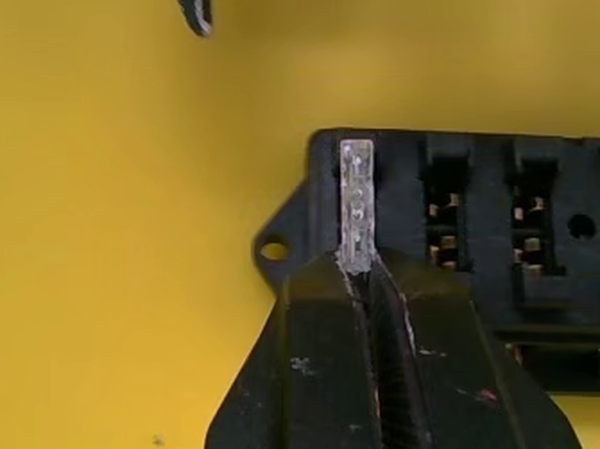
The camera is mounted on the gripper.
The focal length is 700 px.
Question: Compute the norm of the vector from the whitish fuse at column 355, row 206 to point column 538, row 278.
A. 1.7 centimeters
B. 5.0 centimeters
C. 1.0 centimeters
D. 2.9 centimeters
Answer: D.

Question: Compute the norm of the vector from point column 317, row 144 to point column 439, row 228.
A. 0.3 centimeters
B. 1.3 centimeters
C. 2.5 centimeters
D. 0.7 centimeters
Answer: C.

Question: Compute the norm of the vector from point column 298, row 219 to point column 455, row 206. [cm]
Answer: 2.8 centimeters

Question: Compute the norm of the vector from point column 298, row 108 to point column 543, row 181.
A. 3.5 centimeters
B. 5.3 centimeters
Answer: B.

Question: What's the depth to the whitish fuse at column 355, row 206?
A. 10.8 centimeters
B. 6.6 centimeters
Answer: A.

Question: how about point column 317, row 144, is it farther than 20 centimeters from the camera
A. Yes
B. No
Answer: B.

